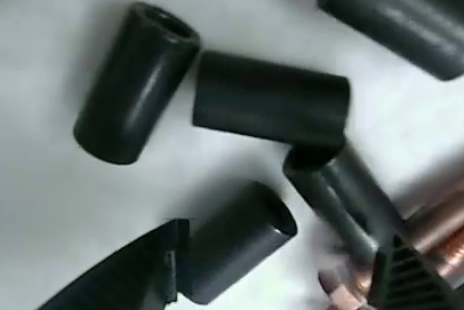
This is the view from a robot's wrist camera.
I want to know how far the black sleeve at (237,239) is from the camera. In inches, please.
5.2 in
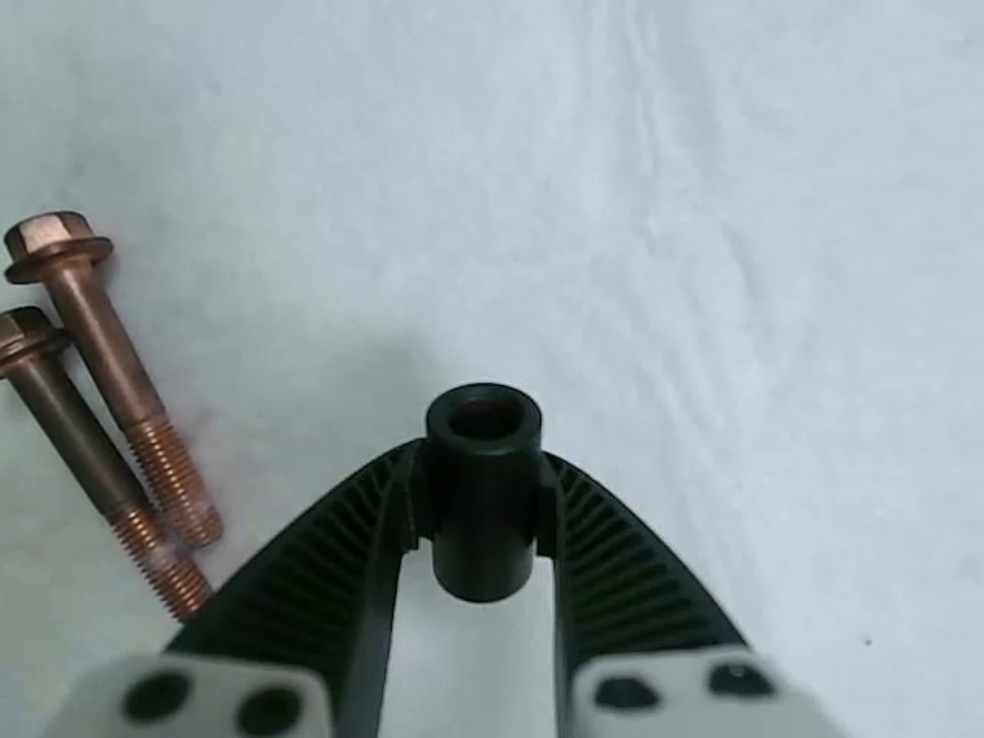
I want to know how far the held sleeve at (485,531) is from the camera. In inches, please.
4.9 in
